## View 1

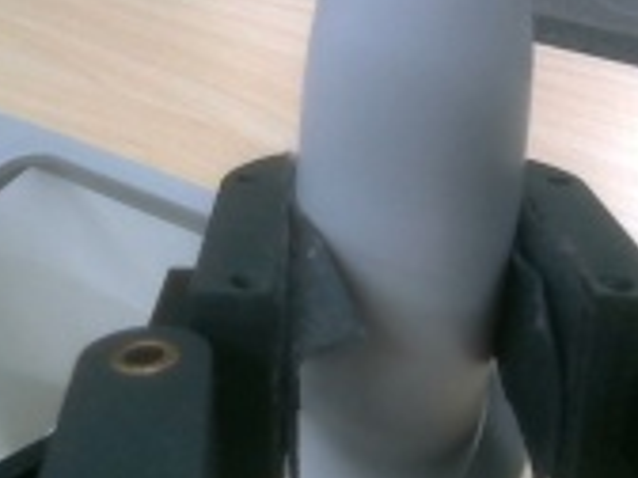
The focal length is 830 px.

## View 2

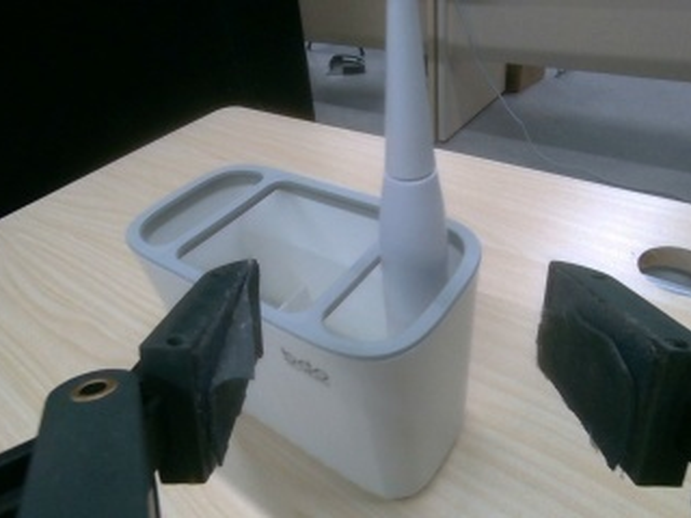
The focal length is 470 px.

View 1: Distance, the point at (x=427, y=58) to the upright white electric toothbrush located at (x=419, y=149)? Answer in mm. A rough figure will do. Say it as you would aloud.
nine millimetres
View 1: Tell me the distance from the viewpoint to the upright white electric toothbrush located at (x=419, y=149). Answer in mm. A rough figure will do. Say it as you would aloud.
seventy-nine millimetres
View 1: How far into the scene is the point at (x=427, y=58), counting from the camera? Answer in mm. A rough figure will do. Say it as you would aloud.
seventy-five millimetres
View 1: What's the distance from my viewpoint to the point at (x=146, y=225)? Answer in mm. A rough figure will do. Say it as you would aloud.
one hundred sixty-one millimetres
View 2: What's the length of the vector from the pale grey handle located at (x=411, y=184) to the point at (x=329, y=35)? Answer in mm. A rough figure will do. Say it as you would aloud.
one thousand six hundred fifty-four millimetres
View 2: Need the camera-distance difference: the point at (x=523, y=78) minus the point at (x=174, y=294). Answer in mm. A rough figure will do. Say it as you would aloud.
one thousand five hundred eighty millimetres
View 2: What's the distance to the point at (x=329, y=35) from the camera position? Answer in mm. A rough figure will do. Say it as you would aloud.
one thousand six hundred thirteen millimetres
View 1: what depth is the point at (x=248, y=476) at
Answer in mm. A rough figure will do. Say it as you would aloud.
seventy-seven millimetres
